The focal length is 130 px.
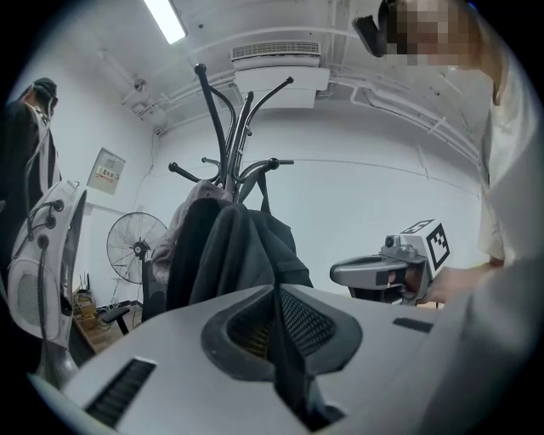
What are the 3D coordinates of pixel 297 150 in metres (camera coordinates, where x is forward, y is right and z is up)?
(1.351, 0.281, 0.776)

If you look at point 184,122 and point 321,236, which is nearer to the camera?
point 321,236

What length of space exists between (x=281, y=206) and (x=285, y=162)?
2.867 feet

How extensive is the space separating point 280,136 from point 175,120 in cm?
193.7

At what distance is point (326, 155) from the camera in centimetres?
130.2

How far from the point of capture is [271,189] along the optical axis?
1.31 m

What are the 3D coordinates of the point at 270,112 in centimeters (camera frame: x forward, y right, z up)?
(148.8, -3.6, 148.2)

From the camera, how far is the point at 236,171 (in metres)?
0.28

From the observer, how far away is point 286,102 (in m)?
1.24

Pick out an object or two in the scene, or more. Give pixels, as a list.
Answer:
- floor fan (137, 247)

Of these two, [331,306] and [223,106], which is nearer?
[331,306]

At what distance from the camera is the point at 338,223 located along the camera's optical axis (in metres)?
1.17

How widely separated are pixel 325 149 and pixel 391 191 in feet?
3.02

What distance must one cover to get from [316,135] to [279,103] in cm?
61.7

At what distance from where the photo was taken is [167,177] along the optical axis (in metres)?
1.55

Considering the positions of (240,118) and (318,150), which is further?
(318,150)

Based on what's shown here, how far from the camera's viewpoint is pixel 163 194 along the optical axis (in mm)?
1505

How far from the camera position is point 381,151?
1.24 metres
